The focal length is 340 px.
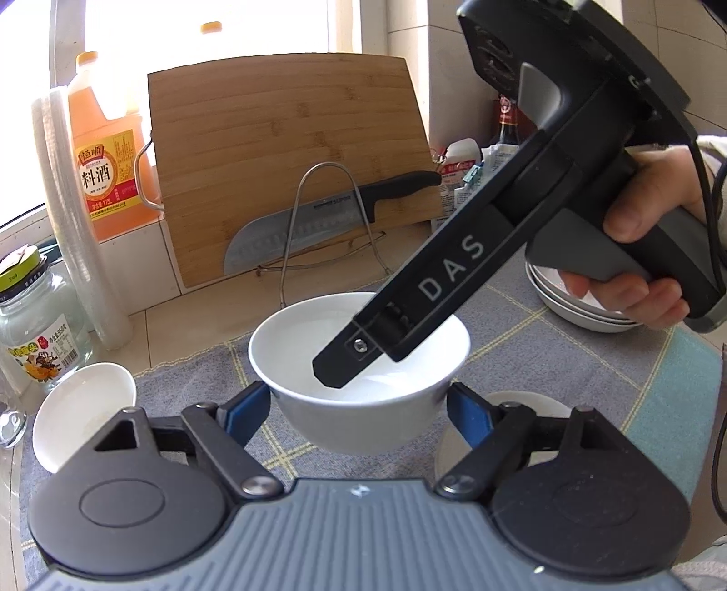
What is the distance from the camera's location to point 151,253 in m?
0.37

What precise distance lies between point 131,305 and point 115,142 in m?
0.21

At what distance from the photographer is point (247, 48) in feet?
1.40

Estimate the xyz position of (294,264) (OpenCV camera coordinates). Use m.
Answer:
(-0.091, -0.056, 0.461)

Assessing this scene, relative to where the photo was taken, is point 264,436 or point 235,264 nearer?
point 264,436

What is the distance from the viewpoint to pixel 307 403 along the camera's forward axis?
0.12 meters

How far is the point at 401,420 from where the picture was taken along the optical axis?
0.12 m

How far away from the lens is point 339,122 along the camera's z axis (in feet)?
1.23

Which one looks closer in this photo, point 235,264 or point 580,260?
point 580,260

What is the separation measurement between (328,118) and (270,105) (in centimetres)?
7.5

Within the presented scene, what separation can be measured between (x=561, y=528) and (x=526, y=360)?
0.29m

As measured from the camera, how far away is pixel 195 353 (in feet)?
1.04

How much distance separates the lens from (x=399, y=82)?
405mm

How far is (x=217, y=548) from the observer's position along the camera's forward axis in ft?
0.13

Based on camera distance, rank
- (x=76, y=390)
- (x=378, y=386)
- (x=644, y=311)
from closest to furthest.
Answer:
(x=644, y=311)
(x=378, y=386)
(x=76, y=390)

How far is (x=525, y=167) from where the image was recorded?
8.1cm

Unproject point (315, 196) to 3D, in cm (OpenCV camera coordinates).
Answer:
(-5.1, -12.3, 36.8)

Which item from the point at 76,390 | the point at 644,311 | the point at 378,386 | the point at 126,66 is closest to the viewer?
the point at 644,311

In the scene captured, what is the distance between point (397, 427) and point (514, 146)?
0.51 meters

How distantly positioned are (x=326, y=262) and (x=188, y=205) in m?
0.21

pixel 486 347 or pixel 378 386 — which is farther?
pixel 486 347

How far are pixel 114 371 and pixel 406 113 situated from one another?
18.29 inches

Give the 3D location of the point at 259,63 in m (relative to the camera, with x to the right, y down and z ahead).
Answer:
(-0.119, -0.286, 0.313)
